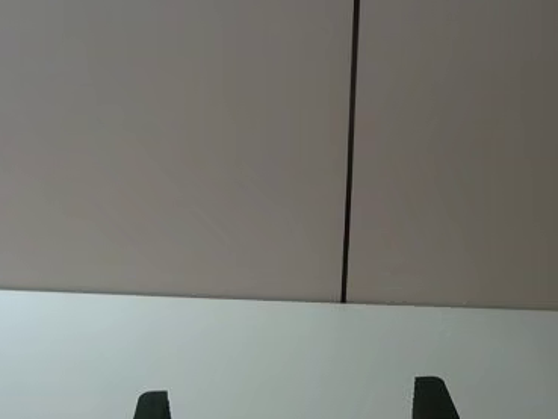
1. What's the camera-distance offset of the point at (x=6, y=294) beyond the point at (x=342, y=88)? Reply in plain English.
I'd say 10 cm.
2. Depth to the point at (x=313, y=67), please. Reply in plain English.
It's roughly 44 cm from the lens.
3. How far does the camera sit from the point at (x=460, y=23)? Reply in plain English.
About 41 cm.
4. depth of the point at (x=463, y=220)
Reply in plain English.
It's 48 cm away.
5. Looking at this photo, what's the depth of the point at (x=336, y=384)? Reply in plain English.
Close to 45 cm.
6. Length of the straight line joining the point at (x=21, y=232) and the point at (x=336, y=384)? Reply in plain English.
Approximately 31 cm.
